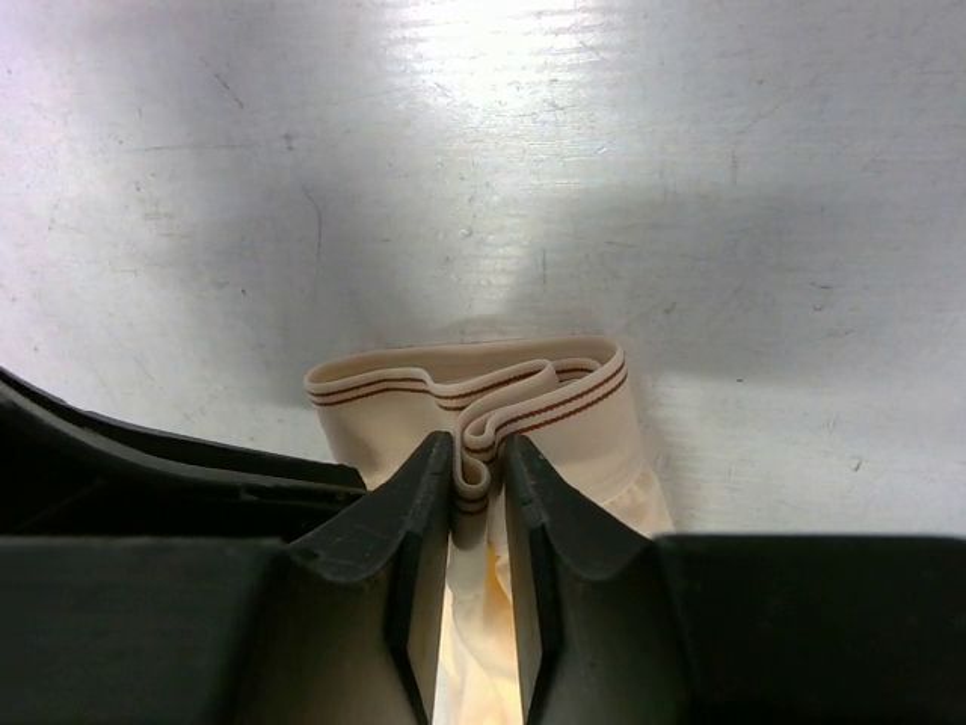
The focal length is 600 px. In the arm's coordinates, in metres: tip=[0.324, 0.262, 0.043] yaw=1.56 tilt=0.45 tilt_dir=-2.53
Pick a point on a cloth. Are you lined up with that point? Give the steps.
Cloth: pixel (559, 391)
Where the gripper would land: (468, 435)
Offset right in the image ≈ 0.021 m
Offset up in the image ≈ 0.010 m
Image right, in the arm's axes = (cos(yaw), sin(yaw)) = (cos(1.56), sin(1.56)) = (0.011, 1.000)
Image up, in the arm's axes = (-sin(yaw), cos(yaw)) = (-1.000, 0.011)
Move = offset right × image right + offset up × image up = 0.021 × (0.011, 1.000) + 0.010 × (-1.000, 0.011) = (-0.010, 0.021) m
Target = tip + move = (0.324, 0.262) + (-0.010, 0.021) = (0.314, 0.283) m
Length of the move = √((-0.010)² + 0.021²) = 0.023 m
Lined up (within 0.02 m)? 0.023 ≥ 0.02, so no
